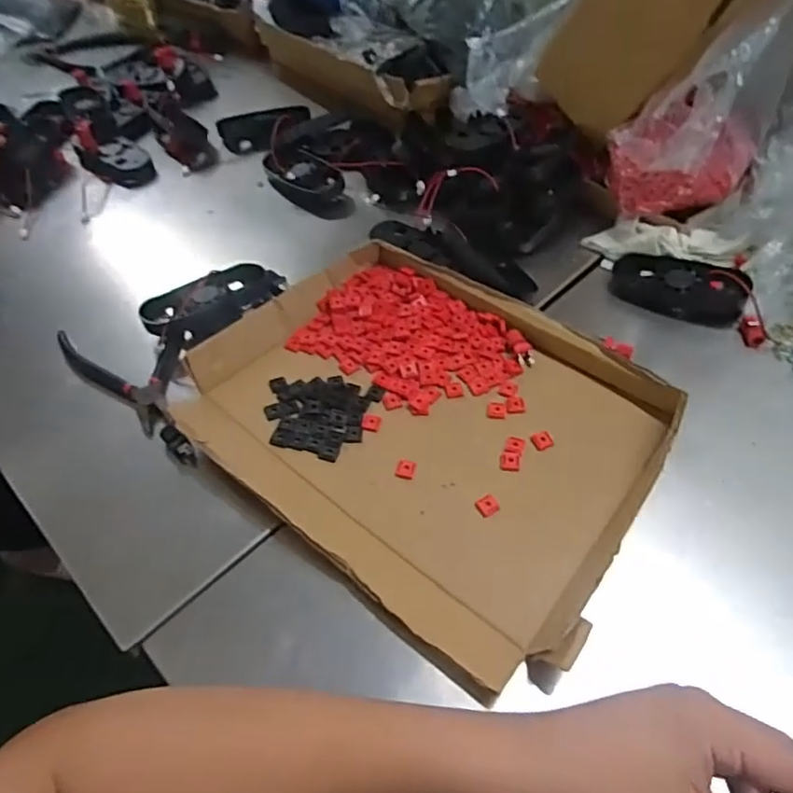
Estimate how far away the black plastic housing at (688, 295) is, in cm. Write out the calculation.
Edge pixels: (611, 274), (746, 303)
Physical span ~ 12.6 cm
Span in pixels = sqrt((746 - 611)**2 + (303 - 274)**2) = 138 px
Focal length ~ 590 px
Distance = focal length * physical span / span in pixels = 590 * 12.6 / 138 = 53.9 cm
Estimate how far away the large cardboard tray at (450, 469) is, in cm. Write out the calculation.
Edge pixels: (198, 344), (604, 573)
Physical span ~ 35.3 cm
Span in pixels = sqrt((604 - 198)**2 + (573 - 344)**2) = 466 px
Distance = focal length * physical span / span in pixels = 590 * 35.3 / 466 = 44.7 cm
